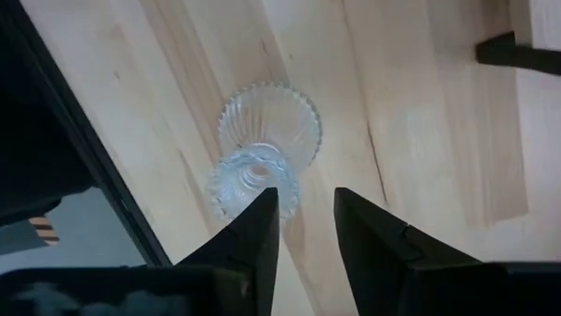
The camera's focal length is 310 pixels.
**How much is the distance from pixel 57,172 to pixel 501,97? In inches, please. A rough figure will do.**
12 in.

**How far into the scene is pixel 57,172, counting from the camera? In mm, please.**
231 mm.

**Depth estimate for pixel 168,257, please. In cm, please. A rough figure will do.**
26 cm.

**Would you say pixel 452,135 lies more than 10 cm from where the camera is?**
Yes.

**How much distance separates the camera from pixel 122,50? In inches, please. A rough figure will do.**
8 in.

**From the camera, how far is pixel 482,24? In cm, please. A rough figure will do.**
18 cm.

